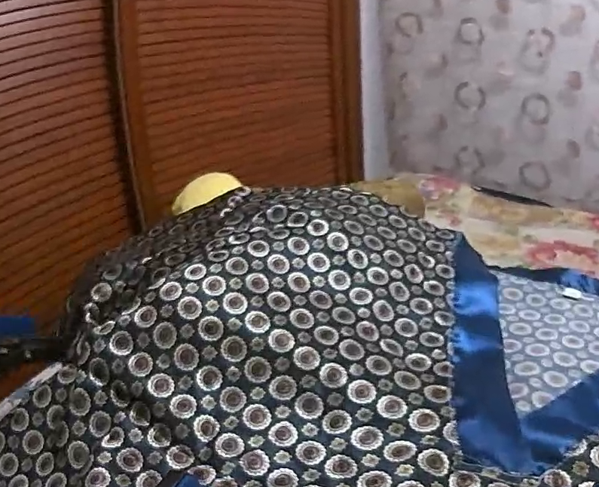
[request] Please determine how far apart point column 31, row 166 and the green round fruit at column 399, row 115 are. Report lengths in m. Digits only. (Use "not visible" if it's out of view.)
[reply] not visible
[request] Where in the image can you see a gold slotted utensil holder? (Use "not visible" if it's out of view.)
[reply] not visible
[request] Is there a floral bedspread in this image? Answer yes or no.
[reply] yes
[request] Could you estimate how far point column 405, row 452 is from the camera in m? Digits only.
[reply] 0.208
